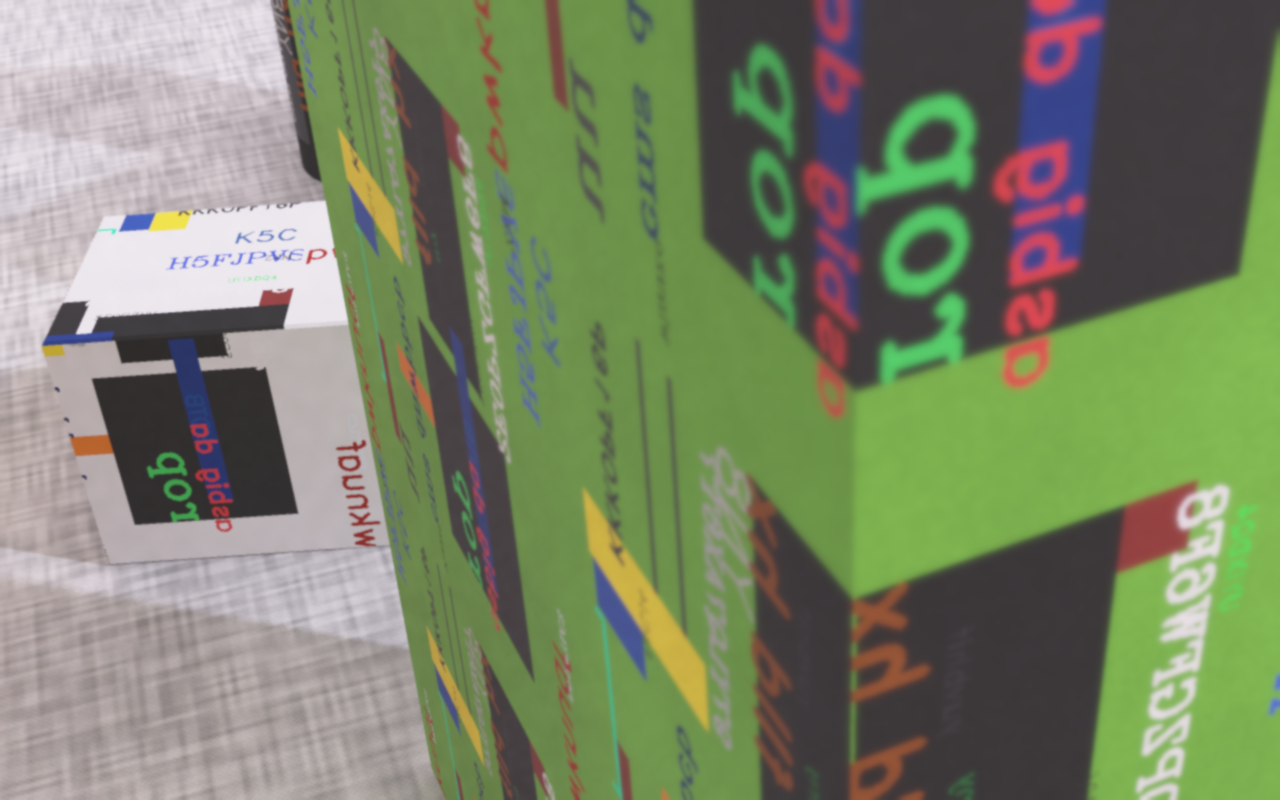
Camera distance of the point at (1048, 633)? 13.7 centimeters
Find the distance between the point at (1034, 535) and the point at (1048, 633). 1.1 centimeters
Need the closer of the point at (370, 475) and the point at (1034, 535) to the camera. the point at (1034, 535)
Tell me if the point at (60, 423) is nearer to the camera than 30 centimeters. Yes or no? no
How far apart are the point at (60, 423) and the point at (290, 187) in real space, point to point? 15.8 centimeters
what is the distance from camera to the point at (290, 187) minus the distance to the point at (179, 477) 19.9 centimeters
